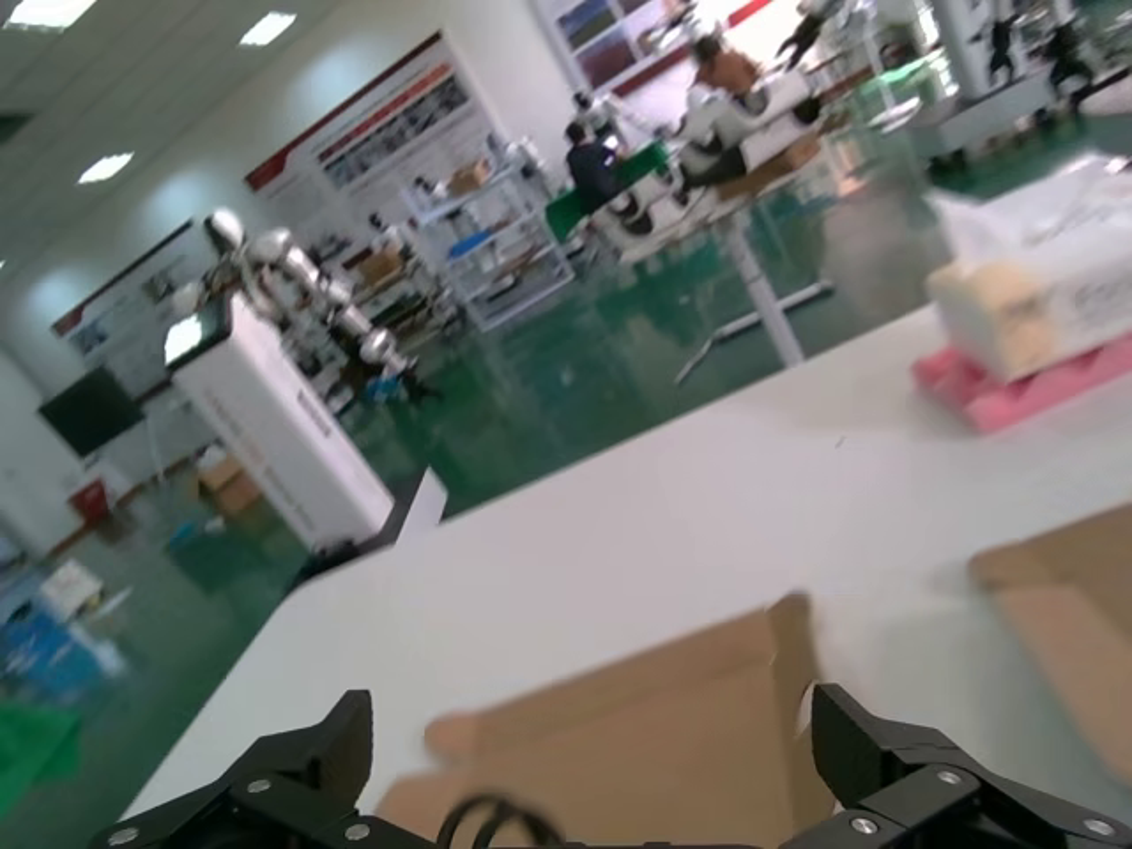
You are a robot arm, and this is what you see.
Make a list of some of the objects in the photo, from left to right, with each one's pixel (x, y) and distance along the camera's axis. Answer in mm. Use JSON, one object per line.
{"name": "green cloth", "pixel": [36, 743], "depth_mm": 1575}
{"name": "brown cardboard box", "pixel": [227, 485], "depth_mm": 5440}
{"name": "brown cardboard box", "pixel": [382, 267], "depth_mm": 7404}
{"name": "brown cardboard box", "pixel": [476, 174], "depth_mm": 6943}
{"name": "brown cardboard box", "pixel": [697, 738], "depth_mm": 406}
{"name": "brown cardboard box", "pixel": [807, 149], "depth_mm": 1765}
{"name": "pink tray", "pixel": [991, 405], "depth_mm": 505}
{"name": "tissue pack", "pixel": [1024, 306], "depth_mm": 470}
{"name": "brown cardboard box", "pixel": [1067, 593], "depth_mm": 351}

